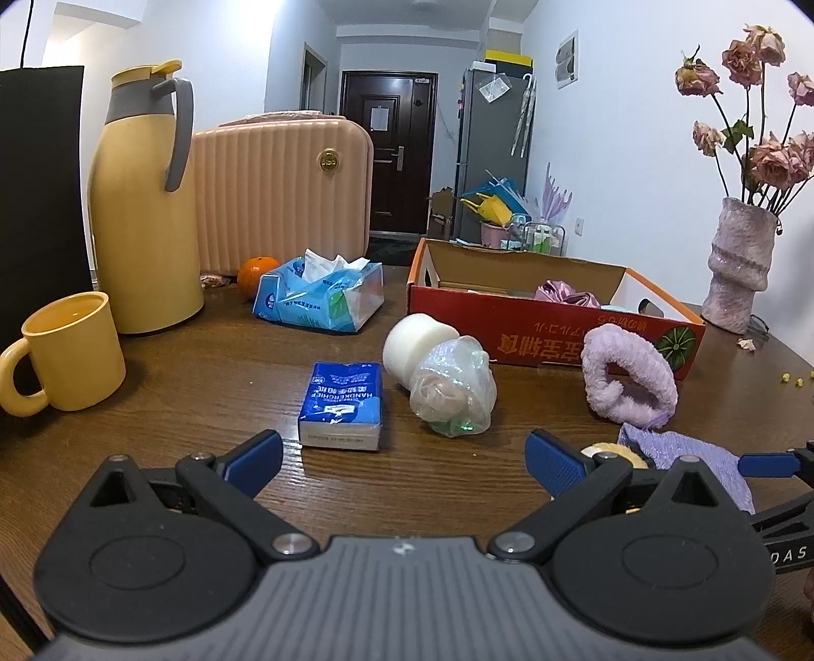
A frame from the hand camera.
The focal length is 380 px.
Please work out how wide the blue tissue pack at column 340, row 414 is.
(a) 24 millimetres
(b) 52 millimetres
(b)
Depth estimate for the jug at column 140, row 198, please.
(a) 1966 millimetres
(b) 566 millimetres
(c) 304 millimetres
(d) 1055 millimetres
(c)
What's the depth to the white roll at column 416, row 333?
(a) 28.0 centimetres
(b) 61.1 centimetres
(a)
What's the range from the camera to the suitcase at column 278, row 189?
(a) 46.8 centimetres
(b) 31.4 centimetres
(a)
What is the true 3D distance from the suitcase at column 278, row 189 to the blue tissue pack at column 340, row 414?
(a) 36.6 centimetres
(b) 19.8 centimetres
(a)
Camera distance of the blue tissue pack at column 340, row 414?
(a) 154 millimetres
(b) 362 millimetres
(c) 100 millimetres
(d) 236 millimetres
(d)
